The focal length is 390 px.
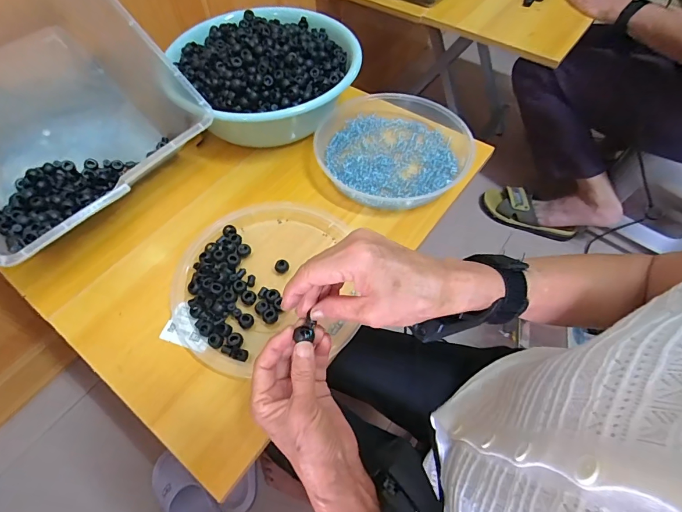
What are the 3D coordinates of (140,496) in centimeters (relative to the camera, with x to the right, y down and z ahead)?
(-42.9, 51.2, 81.1)

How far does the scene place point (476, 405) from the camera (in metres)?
0.388

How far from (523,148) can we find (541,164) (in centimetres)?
29.7

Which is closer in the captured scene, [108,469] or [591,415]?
[591,415]

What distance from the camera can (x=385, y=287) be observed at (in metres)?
0.267

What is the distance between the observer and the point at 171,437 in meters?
0.381

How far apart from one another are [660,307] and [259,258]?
0.395m

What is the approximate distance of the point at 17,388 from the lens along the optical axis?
793 millimetres

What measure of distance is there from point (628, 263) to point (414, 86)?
4.878 feet

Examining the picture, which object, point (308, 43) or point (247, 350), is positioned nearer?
point (247, 350)

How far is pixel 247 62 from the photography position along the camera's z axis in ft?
1.789

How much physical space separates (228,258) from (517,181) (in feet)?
3.737

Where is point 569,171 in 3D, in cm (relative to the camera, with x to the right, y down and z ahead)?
(60.5, -22.5, 106.7)

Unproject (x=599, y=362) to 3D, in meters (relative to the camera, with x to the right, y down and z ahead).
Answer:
(0.156, 0.065, 0.244)

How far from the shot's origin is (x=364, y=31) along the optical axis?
4.537 feet

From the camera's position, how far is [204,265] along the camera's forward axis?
479mm

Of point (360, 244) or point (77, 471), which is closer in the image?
point (360, 244)

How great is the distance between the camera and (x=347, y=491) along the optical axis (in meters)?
0.293

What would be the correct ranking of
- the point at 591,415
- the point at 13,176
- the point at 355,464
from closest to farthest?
the point at 591,415, the point at 355,464, the point at 13,176

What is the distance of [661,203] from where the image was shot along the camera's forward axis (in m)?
1.123

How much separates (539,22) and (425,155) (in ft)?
1.590

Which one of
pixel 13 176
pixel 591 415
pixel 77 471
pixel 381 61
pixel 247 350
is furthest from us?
pixel 381 61

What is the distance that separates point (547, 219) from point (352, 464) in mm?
993
